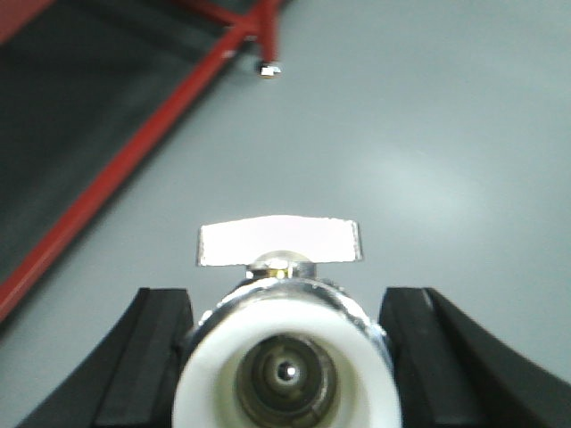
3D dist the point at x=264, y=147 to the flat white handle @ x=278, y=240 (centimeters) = 121
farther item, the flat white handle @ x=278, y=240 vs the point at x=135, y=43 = point at x=135, y=43
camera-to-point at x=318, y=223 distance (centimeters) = 22
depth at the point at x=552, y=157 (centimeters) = 139
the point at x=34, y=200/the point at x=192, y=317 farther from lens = point at x=34, y=200
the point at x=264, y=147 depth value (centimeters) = 140
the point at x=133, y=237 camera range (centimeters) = 126
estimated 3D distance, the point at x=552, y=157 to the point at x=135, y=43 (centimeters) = 146
